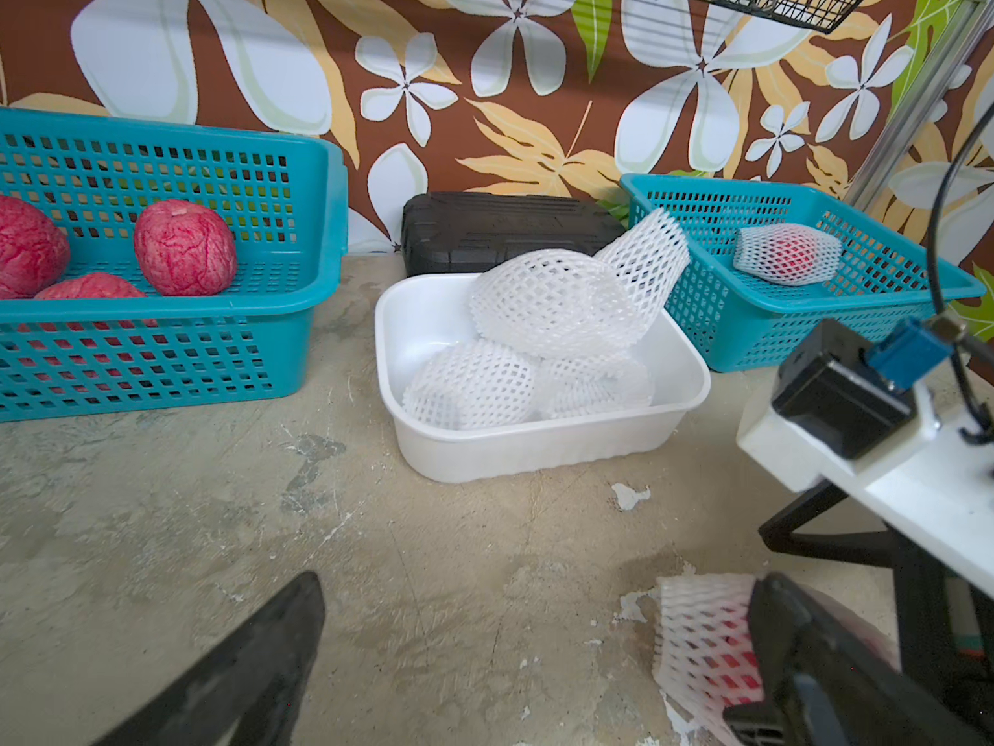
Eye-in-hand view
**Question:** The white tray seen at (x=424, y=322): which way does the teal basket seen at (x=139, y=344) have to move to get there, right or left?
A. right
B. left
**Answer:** A

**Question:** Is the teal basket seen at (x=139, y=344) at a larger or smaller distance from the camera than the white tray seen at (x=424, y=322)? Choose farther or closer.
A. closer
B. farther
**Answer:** A

